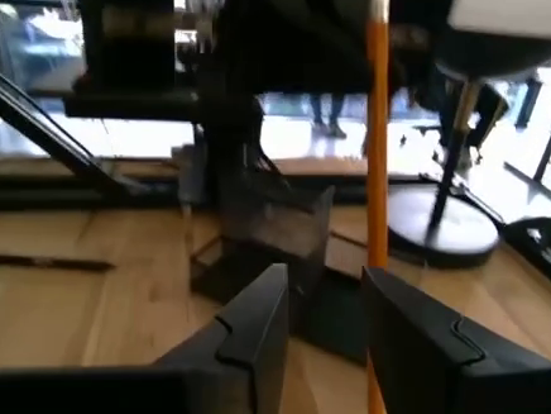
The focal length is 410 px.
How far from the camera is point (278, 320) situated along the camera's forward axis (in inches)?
3.12

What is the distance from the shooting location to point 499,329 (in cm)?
39.1

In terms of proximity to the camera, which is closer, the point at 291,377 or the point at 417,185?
the point at 291,377

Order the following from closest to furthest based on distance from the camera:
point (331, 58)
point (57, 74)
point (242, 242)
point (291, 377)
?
point (331, 58) < point (291, 377) < point (242, 242) < point (57, 74)

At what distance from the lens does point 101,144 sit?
28.84 inches

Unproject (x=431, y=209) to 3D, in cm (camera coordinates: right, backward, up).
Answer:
(20.3, -52.4, -0.3)

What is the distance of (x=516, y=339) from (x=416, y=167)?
378 millimetres

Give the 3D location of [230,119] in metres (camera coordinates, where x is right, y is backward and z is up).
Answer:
(-0.054, -0.499, 0.105)

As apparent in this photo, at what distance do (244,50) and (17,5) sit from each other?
3.543 m

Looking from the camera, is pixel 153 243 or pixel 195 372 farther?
pixel 153 243

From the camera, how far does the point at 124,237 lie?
1.597ft

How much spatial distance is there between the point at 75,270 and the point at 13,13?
334.3cm

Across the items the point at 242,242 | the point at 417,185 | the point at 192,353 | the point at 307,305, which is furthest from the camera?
the point at 417,185

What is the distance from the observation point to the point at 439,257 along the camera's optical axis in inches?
18.50

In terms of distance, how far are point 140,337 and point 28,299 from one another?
120mm

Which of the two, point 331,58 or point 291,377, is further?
point 291,377

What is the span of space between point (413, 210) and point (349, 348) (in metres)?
0.253

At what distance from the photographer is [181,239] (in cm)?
49.0

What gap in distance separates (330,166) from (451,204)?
21.0 cm

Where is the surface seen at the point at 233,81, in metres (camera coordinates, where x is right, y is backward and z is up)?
(-0.021, -0.208, 0.063)

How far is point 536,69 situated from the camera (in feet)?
1.298

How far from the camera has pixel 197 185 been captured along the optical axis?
1.867ft

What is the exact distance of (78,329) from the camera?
357 millimetres
